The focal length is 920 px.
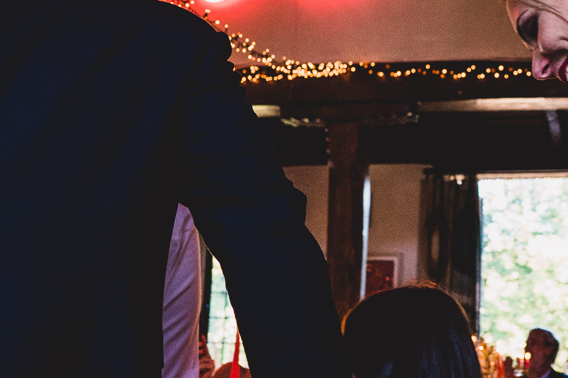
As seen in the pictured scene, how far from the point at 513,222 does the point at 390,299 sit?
7472mm

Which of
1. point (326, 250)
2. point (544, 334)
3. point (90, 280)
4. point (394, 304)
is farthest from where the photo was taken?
point (326, 250)

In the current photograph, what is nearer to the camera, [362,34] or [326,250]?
[362,34]

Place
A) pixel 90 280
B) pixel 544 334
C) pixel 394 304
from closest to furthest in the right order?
pixel 90 280
pixel 394 304
pixel 544 334

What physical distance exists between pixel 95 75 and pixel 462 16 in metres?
5.73

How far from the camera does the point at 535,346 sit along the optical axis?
6.32 m

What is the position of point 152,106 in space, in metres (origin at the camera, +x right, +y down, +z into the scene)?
(-0.16, -0.10, 1.17)

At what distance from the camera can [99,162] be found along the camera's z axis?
1.12 m

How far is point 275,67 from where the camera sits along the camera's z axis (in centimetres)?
689

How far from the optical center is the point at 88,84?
1.15m

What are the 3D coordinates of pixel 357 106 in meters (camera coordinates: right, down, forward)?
(0.54, -0.60, 6.77)

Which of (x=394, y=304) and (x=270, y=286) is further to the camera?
(x=394, y=304)

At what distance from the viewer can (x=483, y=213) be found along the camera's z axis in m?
9.26

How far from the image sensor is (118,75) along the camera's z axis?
3.82ft

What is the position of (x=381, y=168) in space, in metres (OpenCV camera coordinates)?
(1.03, -0.22, 9.69)

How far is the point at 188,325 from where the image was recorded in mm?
2185

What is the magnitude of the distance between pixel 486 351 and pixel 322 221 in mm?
3601

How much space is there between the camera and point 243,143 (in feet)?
3.90

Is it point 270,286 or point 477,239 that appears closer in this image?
point 270,286

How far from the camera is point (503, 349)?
9.02 metres

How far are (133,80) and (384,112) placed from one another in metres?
5.63

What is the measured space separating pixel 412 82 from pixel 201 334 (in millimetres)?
4089

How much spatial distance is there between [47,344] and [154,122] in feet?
0.98
